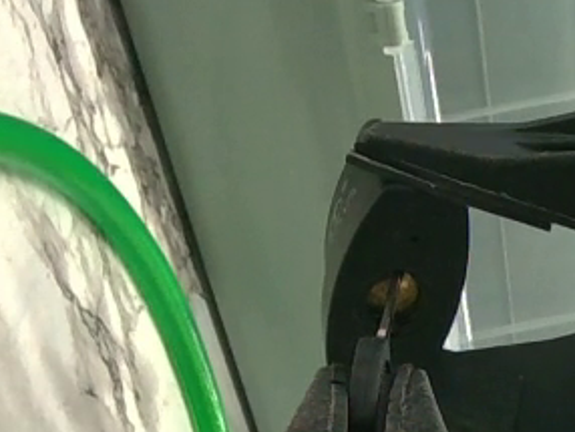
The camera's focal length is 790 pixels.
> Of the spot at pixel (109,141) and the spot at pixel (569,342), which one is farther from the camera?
the spot at pixel (109,141)
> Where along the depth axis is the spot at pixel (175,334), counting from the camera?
approx. 12.7 inches
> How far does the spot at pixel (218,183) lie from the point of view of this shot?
approx. 14.1 inches
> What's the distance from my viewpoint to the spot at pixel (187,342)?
approx. 12.8 inches
